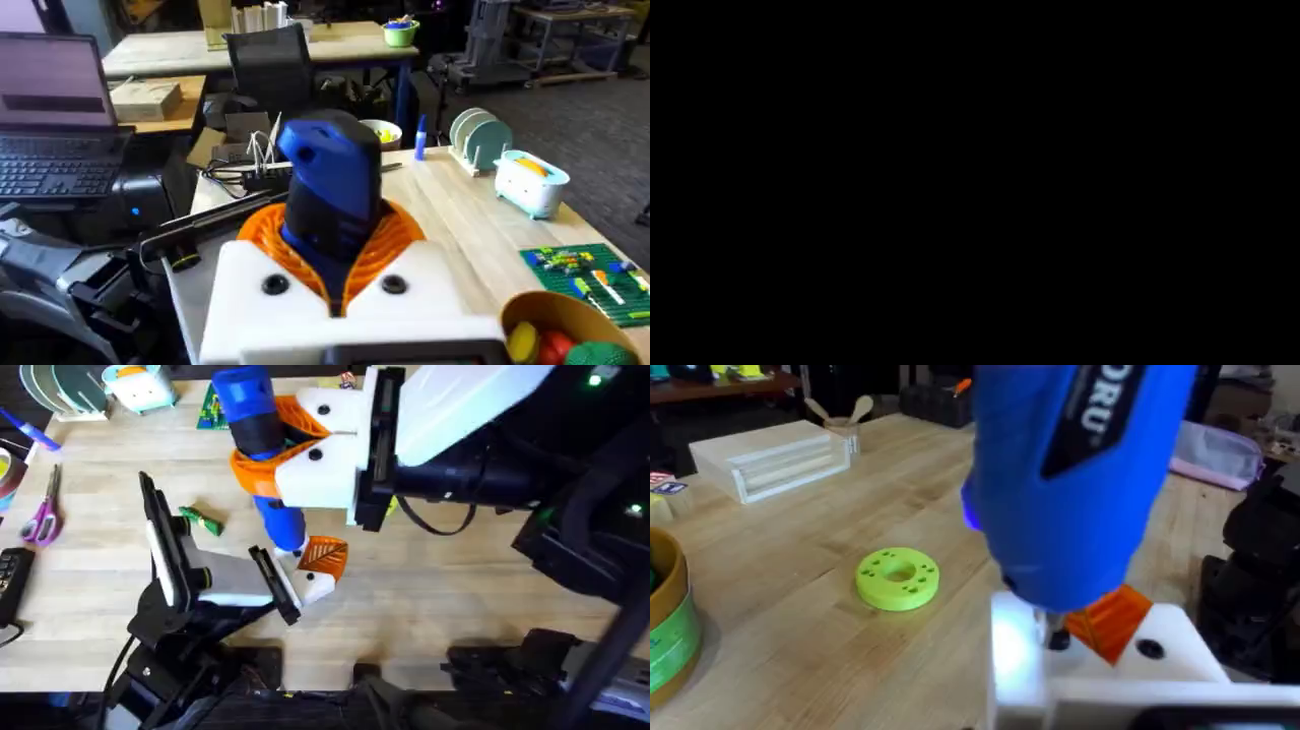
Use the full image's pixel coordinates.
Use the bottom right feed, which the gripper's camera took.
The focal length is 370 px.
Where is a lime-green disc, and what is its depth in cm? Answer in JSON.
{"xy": [897, 577], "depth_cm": 41.9}
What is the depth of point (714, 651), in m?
0.328
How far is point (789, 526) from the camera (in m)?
0.488
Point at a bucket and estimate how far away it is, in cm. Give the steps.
Position in the image: (671, 623)
Edges: (676, 541), (676, 692)
Apparent size = 692 - 541 = 151 px
Physical size ≈ 11.9 cm
Distance from the camera = focal length × physical size / apparent size = 370 × 11.9 / 151 = 29.2 cm
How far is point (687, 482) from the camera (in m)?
0.547
